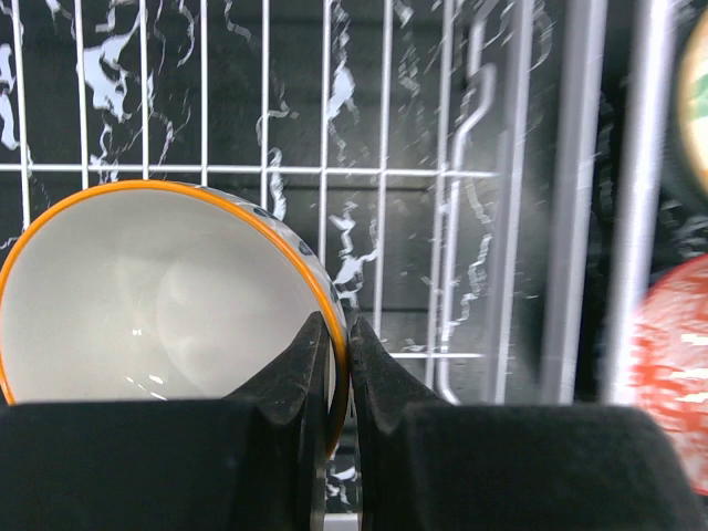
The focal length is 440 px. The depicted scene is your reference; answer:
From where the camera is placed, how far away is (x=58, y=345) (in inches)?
5.77

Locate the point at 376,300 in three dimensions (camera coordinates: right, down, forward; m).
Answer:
(0.017, 0.018, 0.243)

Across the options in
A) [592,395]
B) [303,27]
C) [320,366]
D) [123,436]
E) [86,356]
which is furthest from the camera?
[592,395]

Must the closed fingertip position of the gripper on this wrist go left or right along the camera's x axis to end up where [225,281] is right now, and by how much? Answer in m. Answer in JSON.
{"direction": "left", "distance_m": 0.042}

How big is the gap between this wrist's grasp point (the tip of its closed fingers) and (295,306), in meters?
0.017

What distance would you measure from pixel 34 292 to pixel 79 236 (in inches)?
0.92

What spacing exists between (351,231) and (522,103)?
117 mm

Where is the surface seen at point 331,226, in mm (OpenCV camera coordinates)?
(-8, -23, 238)

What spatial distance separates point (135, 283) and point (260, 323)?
1.89 inches

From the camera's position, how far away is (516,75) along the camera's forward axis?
23.3 cm

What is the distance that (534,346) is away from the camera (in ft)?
0.818

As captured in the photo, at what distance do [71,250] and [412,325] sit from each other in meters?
0.169

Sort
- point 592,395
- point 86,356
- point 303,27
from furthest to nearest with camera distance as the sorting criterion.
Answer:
point 592,395 > point 303,27 > point 86,356

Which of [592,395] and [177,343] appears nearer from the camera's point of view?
[177,343]

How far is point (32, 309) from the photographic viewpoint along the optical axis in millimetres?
140

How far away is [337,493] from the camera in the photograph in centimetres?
25.5

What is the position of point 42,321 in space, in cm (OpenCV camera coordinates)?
(-10.1, 1.8, 14.3)

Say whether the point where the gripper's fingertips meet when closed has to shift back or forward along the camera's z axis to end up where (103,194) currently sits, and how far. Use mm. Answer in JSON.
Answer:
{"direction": "back", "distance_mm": 21}

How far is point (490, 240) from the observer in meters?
0.242

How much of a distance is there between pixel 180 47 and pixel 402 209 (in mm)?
145

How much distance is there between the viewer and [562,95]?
0.772ft

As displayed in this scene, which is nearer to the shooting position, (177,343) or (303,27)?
(177,343)

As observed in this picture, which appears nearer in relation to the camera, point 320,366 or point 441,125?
point 320,366

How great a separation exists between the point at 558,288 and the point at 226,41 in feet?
0.743

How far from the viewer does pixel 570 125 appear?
0.237m

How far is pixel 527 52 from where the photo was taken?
23.2 centimetres

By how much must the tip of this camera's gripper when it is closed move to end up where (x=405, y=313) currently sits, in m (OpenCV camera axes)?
(0.035, 0.006, 0.095)
